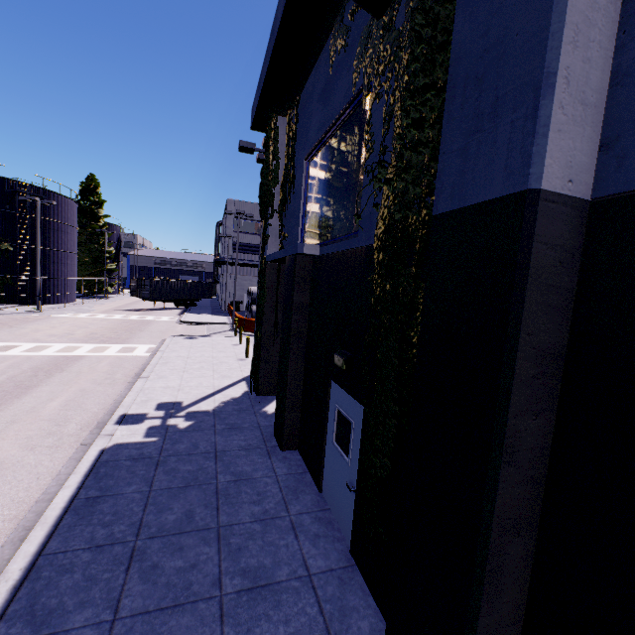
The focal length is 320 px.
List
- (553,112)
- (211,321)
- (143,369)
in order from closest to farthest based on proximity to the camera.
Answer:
(553,112) → (143,369) → (211,321)

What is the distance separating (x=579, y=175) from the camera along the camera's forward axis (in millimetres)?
2037

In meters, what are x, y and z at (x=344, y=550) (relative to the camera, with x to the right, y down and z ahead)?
(0.45, 3.80, 5.18)

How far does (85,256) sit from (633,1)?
58061 mm

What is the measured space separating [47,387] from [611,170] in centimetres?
1570

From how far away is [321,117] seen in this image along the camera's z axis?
7527 mm

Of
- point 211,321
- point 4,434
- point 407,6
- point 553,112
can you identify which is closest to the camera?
point 553,112

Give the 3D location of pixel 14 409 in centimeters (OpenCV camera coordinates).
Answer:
(-932, 282, 977)

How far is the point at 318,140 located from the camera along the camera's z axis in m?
7.66

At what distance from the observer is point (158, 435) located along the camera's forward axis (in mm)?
8383

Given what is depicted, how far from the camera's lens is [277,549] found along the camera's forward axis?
16.7 ft

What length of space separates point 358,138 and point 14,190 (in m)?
38.4

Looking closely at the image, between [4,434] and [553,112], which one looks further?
[4,434]

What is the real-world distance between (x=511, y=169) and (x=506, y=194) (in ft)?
0.53

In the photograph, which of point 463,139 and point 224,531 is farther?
point 224,531

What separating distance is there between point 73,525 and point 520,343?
23.0 ft

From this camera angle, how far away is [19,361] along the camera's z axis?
47.5ft

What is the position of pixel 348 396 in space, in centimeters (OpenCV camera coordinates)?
(55, 138, 557)

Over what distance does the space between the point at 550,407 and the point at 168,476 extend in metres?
7.09

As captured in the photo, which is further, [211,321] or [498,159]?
[211,321]

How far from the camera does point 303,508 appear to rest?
239 inches

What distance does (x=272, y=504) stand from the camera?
611 centimetres

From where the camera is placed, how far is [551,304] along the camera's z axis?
2.09 meters
